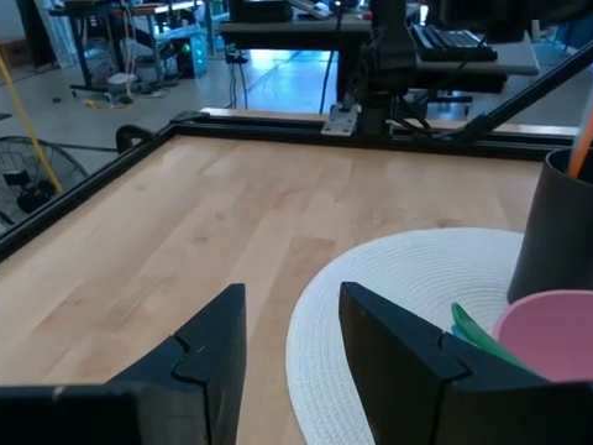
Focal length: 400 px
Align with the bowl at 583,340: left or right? right
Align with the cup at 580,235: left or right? right
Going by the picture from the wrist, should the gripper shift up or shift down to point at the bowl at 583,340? down
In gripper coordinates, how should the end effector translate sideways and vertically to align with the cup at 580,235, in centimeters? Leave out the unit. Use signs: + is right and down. 21.2, 4.2
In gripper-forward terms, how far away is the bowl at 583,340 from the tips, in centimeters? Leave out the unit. 12.0
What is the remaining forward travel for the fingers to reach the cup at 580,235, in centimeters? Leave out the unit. 15.6
